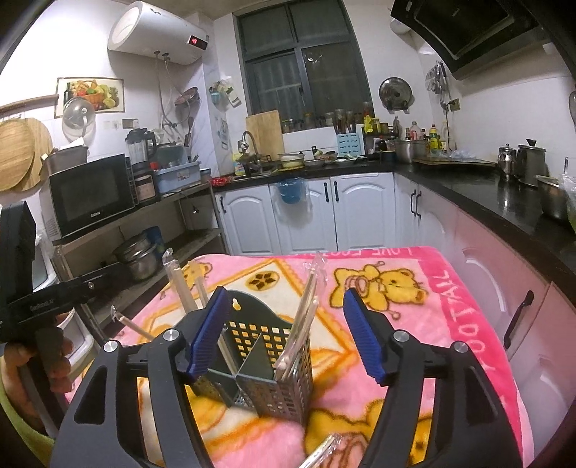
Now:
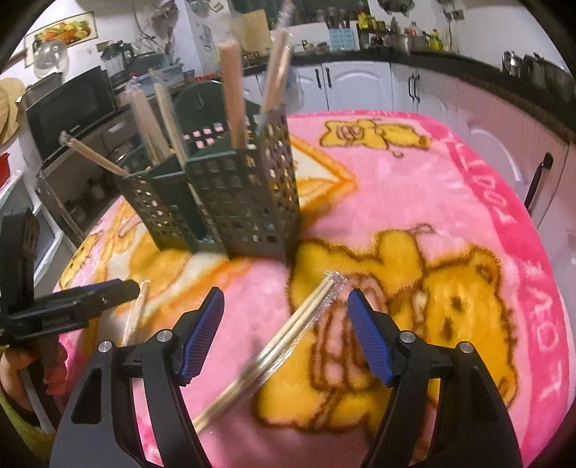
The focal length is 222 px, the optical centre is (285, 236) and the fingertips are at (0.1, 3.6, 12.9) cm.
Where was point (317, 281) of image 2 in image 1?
[324, 438]
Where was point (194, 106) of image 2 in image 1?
[233, 306]
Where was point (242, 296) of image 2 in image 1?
[270, 445]
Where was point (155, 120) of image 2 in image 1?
[188, 289]
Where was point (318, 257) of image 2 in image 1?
[324, 422]
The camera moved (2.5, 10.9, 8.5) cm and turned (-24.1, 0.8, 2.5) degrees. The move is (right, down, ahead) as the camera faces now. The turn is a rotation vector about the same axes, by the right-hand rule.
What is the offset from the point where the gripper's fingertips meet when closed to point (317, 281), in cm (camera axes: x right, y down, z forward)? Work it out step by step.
Same point in image 1: (324, 438)
Lens distortion: too large to triangulate
Estimated depth: about 18.0 cm
Right of the camera = (x - centre x) * depth / focal length = (317 - 285) * 18.0 / 222 = 2.6 cm
Down from the camera = (y - centre y) * depth / focal length = (281 - 236) * 18.0 / 222 = 3.6 cm
Offset = (right, down, depth) - fingertips = (2.6, 3.6, 18.0) - (0.1, 3.6, 12.9) = (2.5, 0.0, 5.1) cm
Between the fingers? no
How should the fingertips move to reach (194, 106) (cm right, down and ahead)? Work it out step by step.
Same point in image 1: (233, 306)
Lens distortion: too large to triangulate
Estimated depth: about 18.1 cm
Right of the camera: about -9.2 cm
Down from the camera: about -13.2 cm
Offset = (right, down, depth) - fingertips = (-9.2, -13.2, 18.1) - (0.1, 3.6, 12.9) = (-9.3, -16.8, 5.2) cm
Between the fingers? no
